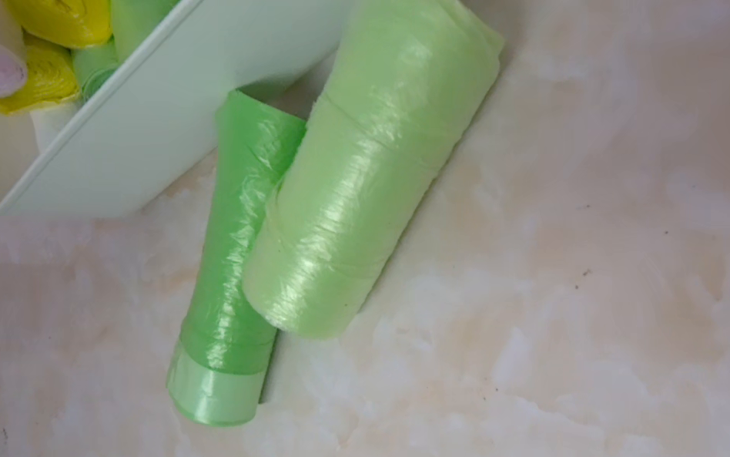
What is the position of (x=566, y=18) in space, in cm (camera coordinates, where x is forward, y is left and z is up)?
(19.5, -7.7, 7.3)

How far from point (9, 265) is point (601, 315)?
0.500m

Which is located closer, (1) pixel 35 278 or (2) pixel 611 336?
(2) pixel 611 336

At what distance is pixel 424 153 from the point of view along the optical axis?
202mm

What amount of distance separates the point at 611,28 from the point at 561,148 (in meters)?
0.042

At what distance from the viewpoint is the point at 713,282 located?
0.154 metres

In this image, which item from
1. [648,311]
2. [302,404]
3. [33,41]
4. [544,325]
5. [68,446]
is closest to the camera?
[648,311]

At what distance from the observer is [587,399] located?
178mm

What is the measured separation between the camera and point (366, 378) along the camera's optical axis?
246 mm

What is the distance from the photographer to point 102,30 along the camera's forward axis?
0.313m

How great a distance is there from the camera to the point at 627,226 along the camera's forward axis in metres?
0.174

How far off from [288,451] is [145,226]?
175 millimetres

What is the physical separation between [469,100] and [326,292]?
0.295ft

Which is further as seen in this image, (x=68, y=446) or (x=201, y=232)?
(x=68, y=446)

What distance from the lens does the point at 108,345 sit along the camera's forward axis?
0.397 m

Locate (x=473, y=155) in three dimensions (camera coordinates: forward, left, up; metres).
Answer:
(0.216, -0.047, 0.028)

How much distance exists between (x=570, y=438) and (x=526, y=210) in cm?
8.4

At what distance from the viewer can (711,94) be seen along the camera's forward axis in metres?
0.160

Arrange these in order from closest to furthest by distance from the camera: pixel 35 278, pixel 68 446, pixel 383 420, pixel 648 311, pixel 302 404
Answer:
pixel 648 311 < pixel 383 420 < pixel 302 404 < pixel 68 446 < pixel 35 278

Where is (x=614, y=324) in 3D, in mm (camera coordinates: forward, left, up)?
(174, -91, -32)

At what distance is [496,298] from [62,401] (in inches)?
14.88

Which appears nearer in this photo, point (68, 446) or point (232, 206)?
point (232, 206)

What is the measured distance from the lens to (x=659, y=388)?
162 mm
